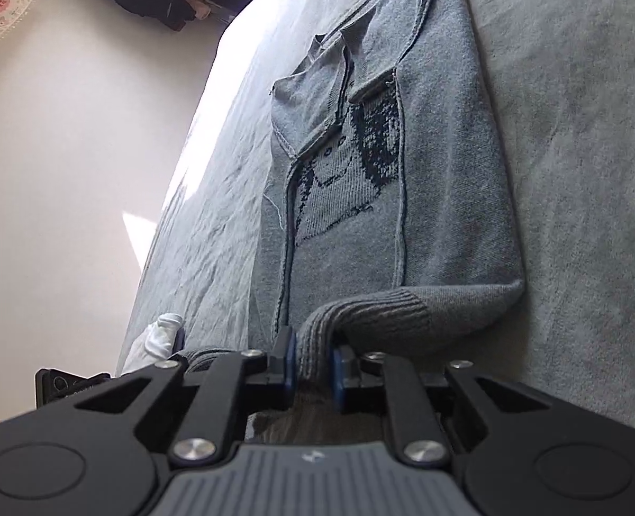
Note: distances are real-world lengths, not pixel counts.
distance from pixel x=20, y=138 to pixel x=282, y=119 is roughly 1.815 meters
The depth of pixel x=487, y=198 is 0.180 meters.
Between pixel x=593, y=344 and pixel x=20, y=138, the one more in the foreground is pixel x=593, y=344.
The estimated distance from pixel x=593, y=344 to pixel x=352, y=208 is 0.211 meters.
Pixel x=352, y=208 appears at a camera distance of 0.302 meters.
Pixel x=282, y=119 lies at roughly 0.482 meters from the camera.
From the viewpoint of this photo, pixel x=513, y=400 is 0.073 meters away.
In this image, the depth of pixel x=392, y=119 is roughly 0.283 meters.
